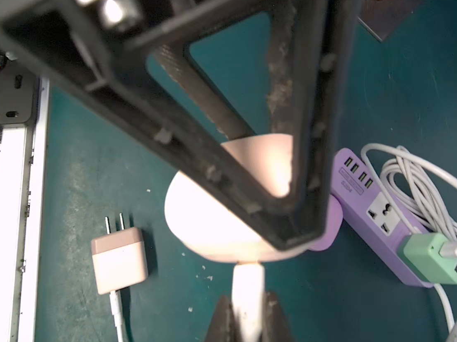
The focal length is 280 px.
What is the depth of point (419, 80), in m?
0.42
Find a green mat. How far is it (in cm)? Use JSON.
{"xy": [403, 93], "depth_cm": 40.6}
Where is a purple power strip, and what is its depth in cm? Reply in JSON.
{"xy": [377, 213], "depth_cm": 30.8}
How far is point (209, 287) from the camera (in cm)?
28.1
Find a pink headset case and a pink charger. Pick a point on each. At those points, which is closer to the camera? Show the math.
Pink headset case: pixel (209, 222), depth: about 9.3 cm
Pink charger: pixel (119, 263), depth: about 25.3 cm
Comparison: 9.3 < 25.3
Closer: pink headset case
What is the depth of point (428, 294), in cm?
32.0
